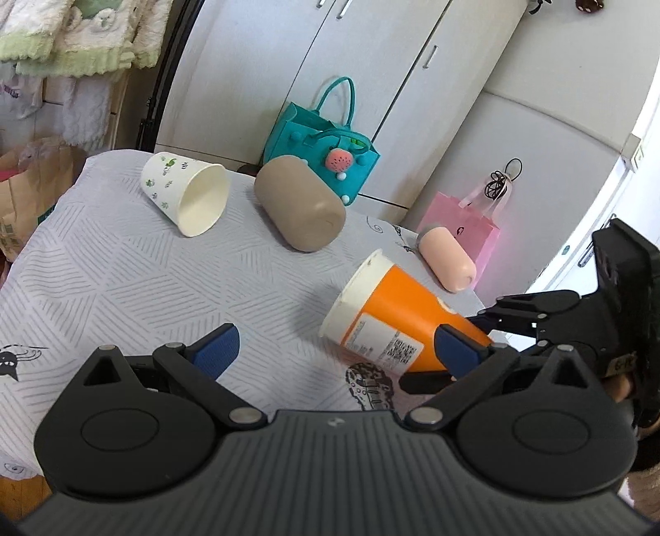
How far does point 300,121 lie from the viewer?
815 mm

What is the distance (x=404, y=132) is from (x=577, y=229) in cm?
68.0

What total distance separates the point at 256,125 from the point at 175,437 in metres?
0.919

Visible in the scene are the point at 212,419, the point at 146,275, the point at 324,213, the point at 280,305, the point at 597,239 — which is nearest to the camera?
the point at 212,419

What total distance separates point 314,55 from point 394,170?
536 millimetres

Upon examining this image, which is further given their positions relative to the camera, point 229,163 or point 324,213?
point 229,163

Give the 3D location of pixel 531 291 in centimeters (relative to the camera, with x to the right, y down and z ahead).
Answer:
(58.7, 10.5, 78.3)

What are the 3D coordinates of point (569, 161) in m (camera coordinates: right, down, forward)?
(0.710, -0.289, 0.696)

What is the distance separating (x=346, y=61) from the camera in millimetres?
792

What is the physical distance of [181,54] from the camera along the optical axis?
2.013 ft

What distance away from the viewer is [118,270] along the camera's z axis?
0.634ft

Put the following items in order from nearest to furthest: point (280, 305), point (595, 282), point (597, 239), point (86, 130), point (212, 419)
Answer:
point (212, 419) < point (597, 239) < point (280, 305) < point (86, 130) < point (595, 282)

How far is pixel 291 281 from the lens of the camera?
0.944 ft

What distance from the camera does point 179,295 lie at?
21.0 cm

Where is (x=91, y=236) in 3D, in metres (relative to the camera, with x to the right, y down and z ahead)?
(-0.205, -0.017, 0.198)

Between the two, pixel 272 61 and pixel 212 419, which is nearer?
pixel 212 419

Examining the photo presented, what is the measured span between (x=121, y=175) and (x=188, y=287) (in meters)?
0.179

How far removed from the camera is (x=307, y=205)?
0.302 metres

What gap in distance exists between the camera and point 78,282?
163 mm

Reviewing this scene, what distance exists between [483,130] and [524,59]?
370 mm

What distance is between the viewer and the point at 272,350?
0.214m

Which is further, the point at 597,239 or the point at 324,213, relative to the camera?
the point at 324,213

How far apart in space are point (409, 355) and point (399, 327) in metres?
0.021
